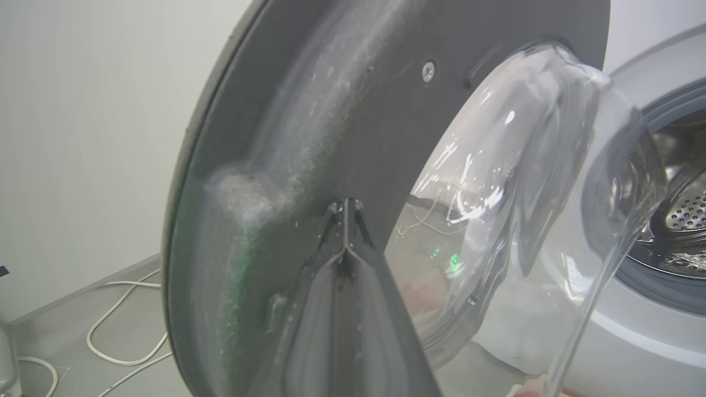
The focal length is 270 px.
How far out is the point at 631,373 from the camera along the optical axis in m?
0.433

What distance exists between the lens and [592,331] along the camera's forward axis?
0.452 metres

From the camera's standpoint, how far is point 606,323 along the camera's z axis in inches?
17.21

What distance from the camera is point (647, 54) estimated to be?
31.2 cm

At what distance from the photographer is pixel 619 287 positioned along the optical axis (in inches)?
16.64

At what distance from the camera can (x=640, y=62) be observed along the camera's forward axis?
0.321 meters

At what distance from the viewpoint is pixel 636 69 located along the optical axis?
1.080 ft
